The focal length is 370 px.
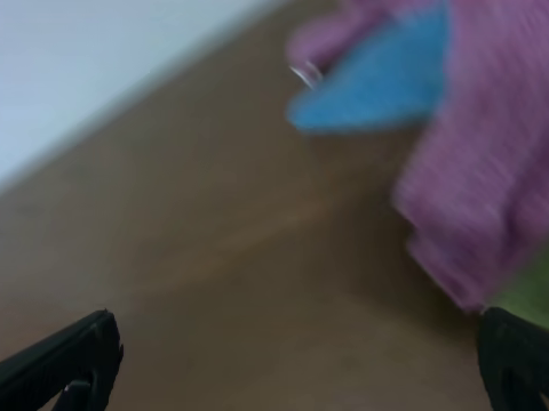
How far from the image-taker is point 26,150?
626 millimetres

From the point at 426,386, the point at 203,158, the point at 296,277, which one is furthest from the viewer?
the point at 203,158

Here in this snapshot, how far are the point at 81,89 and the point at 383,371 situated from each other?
0.569 meters

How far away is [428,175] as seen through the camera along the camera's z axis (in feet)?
0.622

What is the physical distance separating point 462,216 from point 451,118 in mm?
49

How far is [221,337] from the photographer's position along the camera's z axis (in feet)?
0.908

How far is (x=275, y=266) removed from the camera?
0.926ft

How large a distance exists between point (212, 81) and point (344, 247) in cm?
30.4

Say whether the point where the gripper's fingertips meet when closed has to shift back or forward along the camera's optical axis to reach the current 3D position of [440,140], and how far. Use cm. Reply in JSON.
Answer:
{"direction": "forward", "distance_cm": 9.0}

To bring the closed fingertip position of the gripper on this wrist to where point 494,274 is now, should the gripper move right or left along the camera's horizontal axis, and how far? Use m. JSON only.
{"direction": "right", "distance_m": 0.106}

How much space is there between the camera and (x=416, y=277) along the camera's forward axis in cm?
22.3

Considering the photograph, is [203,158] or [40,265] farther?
[40,265]

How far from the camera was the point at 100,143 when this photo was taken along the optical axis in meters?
0.541

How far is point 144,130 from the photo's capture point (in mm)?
492

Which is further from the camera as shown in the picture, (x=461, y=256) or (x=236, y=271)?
(x=236, y=271)

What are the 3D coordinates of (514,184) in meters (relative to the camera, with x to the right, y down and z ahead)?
(0.111, -0.010, 0.166)

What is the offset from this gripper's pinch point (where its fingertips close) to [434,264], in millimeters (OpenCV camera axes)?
(83, -2, 104)

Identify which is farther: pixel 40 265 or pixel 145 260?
pixel 40 265

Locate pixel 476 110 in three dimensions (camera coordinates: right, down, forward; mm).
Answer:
(95, -45, 168)

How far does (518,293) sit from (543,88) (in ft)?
0.320

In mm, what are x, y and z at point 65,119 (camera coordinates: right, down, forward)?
(-327, -136, 596)

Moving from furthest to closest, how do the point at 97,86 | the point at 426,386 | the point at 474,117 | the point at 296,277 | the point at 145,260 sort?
the point at 97,86 > the point at 145,260 > the point at 296,277 > the point at 426,386 > the point at 474,117

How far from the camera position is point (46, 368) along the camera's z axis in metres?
0.071

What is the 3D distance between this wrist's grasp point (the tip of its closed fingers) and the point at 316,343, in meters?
0.154

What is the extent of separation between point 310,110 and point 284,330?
0.597 feet

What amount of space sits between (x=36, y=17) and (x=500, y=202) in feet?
1.932

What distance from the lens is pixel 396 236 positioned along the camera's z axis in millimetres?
243
